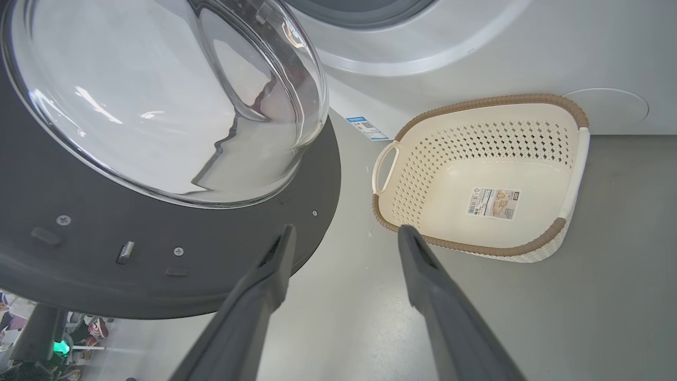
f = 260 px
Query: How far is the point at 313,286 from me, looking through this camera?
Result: 716 mm
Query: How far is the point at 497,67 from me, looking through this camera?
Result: 326 mm
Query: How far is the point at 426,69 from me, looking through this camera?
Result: 382 mm
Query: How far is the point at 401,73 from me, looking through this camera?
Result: 412 mm
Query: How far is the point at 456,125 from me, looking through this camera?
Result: 449 mm
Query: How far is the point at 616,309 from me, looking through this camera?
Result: 302 mm
